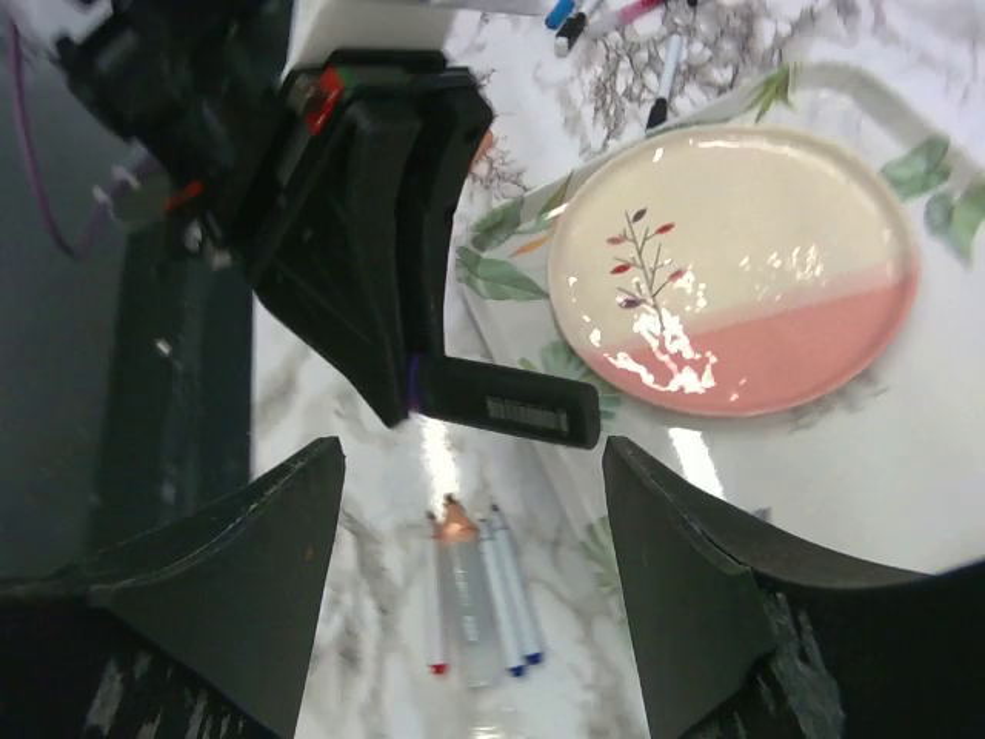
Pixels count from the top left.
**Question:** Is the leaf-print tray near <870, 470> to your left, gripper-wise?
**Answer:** No

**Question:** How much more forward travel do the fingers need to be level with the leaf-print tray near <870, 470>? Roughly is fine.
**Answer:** Moving straight along its axis, the tool tip reaches the level of the leaf-print tray near <870, 470> after 8 centimeters.

